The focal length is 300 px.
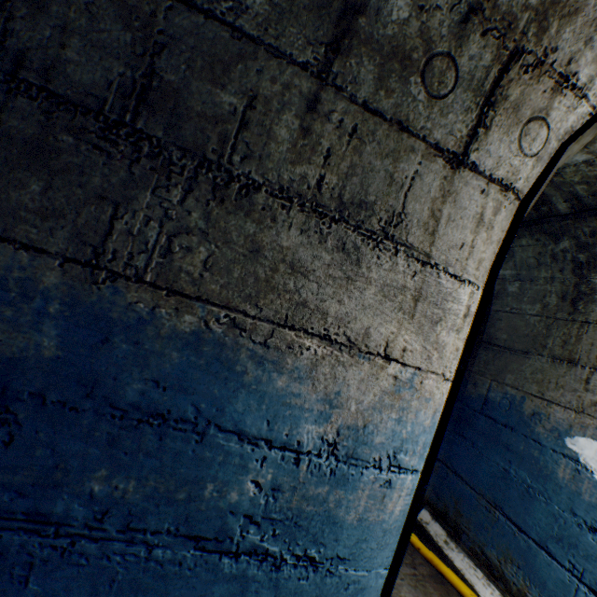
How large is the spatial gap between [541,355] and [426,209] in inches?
94.1

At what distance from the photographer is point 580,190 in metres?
2.04

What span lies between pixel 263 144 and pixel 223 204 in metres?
0.20

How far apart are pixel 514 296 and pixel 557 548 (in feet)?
6.34

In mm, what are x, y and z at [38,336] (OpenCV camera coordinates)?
(-611, 89, 702)

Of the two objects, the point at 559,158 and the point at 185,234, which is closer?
the point at 185,234

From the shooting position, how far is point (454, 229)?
97 centimetres

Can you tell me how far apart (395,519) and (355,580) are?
0.75 feet

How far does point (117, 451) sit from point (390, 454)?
798 mm

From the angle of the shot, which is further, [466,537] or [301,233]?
[466,537]

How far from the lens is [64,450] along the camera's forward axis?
0.73 meters

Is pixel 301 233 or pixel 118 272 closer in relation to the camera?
pixel 118 272

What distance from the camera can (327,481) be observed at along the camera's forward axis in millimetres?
919

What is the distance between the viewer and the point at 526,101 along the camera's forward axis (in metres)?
0.92

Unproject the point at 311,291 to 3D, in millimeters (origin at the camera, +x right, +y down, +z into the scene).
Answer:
(36, -20, 862)

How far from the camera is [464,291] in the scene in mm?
997

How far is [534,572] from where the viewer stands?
82.4 inches

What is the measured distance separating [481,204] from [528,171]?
20cm

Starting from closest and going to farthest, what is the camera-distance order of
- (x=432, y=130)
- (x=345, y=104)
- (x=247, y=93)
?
(x=247, y=93) < (x=345, y=104) < (x=432, y=130)

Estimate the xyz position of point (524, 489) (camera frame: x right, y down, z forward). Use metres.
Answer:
(1.75, 1.47, 2.30)

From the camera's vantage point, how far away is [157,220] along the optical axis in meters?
0.75

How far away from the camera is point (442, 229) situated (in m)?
0.96

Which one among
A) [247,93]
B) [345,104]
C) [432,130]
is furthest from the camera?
[432,130]
